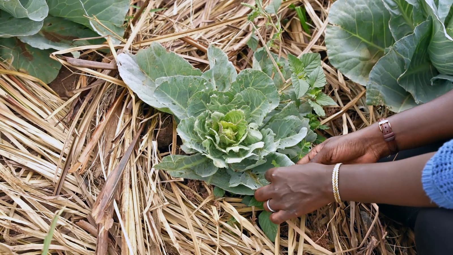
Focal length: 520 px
Would the wristwatch make it through a 0.008 m-wide passage? (Y/N) N
What's the overall length of the gold bracelet? (in m) Leave out the unit. 0.057
how long the cabbage plant near <218, 117> in real life
(in m) Leave out the unit. 0.346
Distance of the gold bracelet from the lens? (in m) Leave out the unit. 0.772
